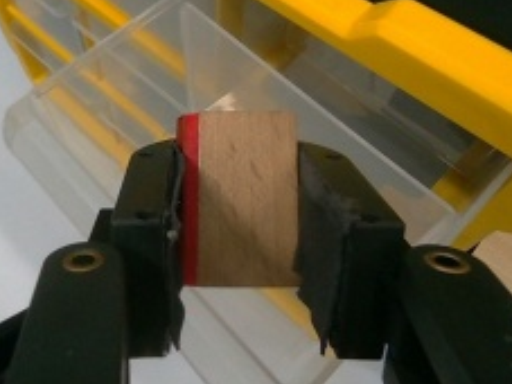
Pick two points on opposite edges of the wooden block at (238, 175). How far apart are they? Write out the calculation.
True size ≈ 3.3 cm
Edge pixels: (237, 111), (240, 285)
Size in pixels = √((240 − 237)² + (285 − 111)²) = 174 px
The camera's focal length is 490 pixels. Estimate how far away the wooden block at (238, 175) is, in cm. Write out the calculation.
Distance = focal length × true size / size in pixels = 490 × 3.3 / 174 = 9.3 cm
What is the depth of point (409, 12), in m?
0.136
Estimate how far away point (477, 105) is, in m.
0.128
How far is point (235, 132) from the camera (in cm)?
9.6
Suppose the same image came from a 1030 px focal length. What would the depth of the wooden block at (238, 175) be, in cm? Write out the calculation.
Distance = focal length × true size / size in pixels = 1030 × 3.3 / 174 = 19.5 cm
